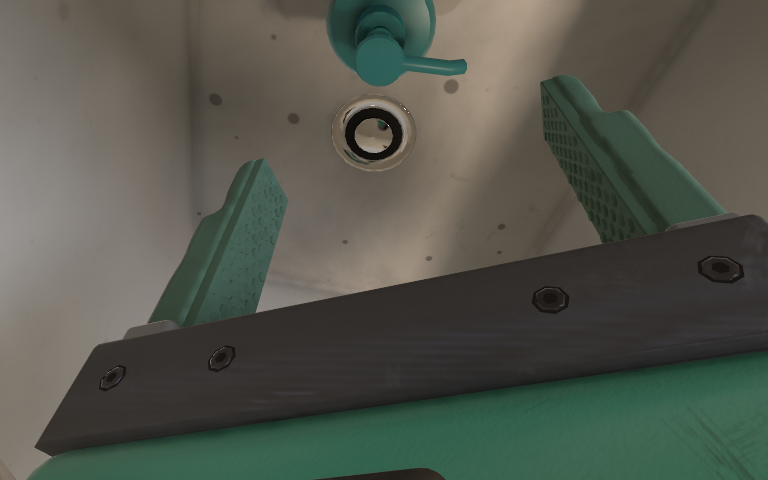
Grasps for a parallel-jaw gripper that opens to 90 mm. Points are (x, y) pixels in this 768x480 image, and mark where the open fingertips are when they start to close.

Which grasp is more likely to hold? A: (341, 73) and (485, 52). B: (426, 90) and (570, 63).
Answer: A

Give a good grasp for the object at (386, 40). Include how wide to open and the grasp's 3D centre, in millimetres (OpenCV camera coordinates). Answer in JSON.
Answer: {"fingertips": [[402, 0], [408, 74]], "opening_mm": 39, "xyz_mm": [12, -111, 240]}

